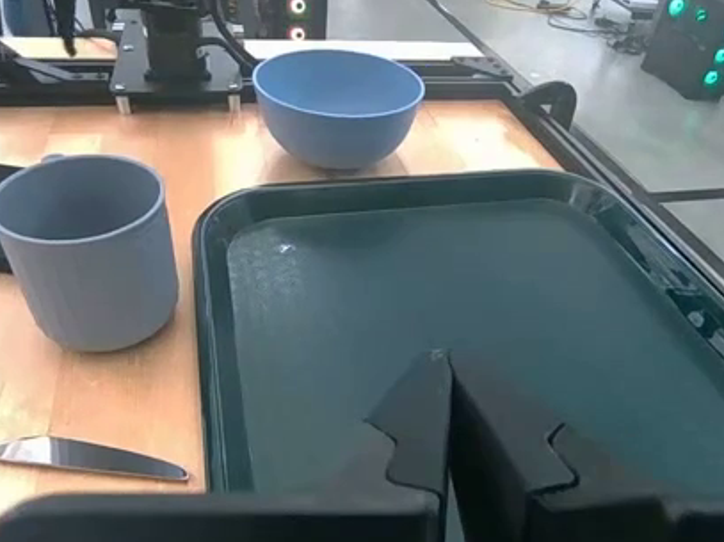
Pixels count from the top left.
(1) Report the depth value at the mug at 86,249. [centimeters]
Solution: 29 cm
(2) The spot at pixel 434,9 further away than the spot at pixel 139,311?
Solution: yes
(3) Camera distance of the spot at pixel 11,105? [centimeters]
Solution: 57 cm
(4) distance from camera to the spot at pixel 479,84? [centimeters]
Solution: 67 cm
